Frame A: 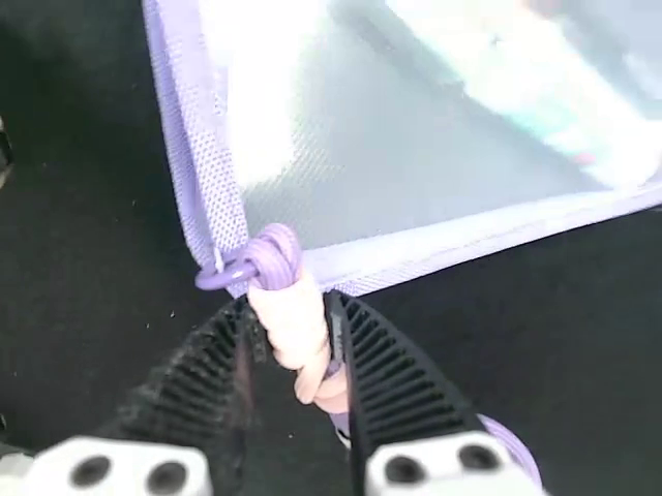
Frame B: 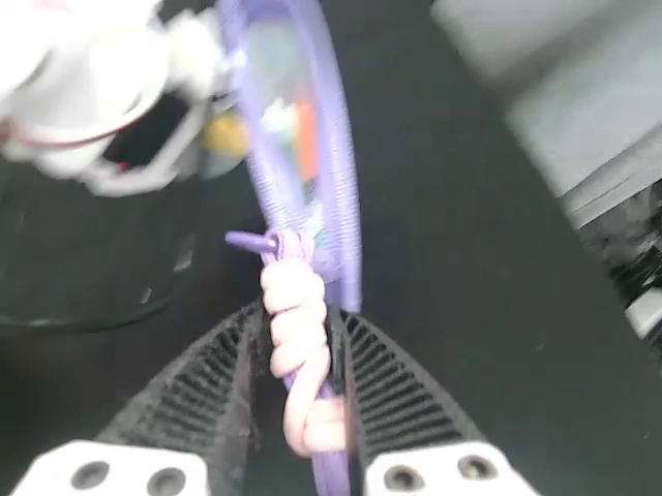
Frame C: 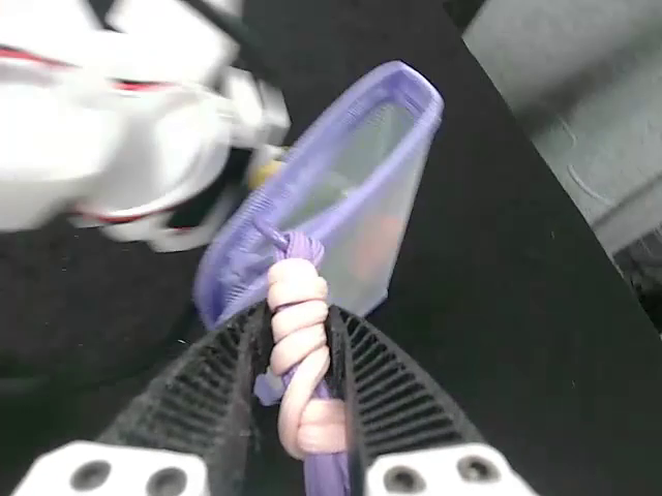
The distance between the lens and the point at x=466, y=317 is 333 mm.
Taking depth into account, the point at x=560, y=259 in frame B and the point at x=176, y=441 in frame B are 353 mm apart.
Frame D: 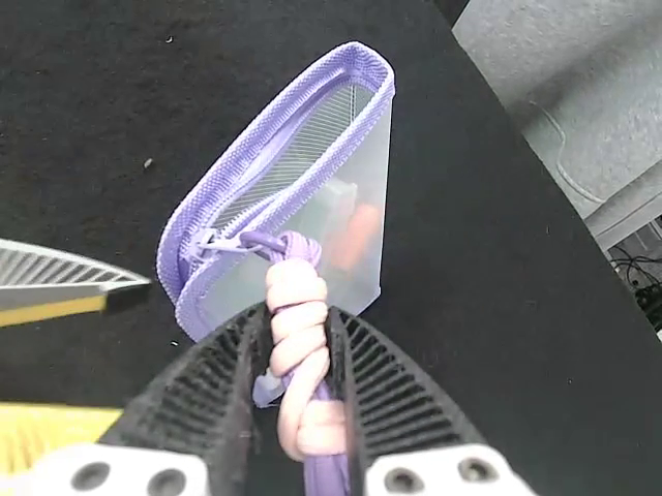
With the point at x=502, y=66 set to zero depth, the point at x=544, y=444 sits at -239 mm.
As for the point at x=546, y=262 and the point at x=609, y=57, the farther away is the point at x=609, y=57.
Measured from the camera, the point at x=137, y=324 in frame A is 221 mm away.
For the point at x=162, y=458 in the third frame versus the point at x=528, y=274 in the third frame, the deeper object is the point at x=528, y=274 in the third frame.
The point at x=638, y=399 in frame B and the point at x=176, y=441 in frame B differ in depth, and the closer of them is the point at x=176, y=441 in frame B.
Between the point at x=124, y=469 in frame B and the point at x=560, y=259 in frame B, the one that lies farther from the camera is the point at x=560, y=259 in frame B.
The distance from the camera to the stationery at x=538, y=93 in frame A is 197 mm.
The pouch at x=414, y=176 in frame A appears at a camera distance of 201 mm.
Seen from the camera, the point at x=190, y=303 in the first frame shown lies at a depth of 220 mm.
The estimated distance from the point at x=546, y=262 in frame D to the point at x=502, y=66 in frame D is 309 mm.
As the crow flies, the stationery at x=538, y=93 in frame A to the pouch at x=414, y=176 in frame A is 62 mm.
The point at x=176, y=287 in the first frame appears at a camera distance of 217 mm.
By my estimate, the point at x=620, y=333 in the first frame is 231 mm from the camera.
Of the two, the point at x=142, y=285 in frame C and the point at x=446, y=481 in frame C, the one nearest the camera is the point at x=446, y=481 in frame C.
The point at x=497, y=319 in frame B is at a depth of 342 mm.
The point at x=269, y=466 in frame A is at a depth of 255 mm.
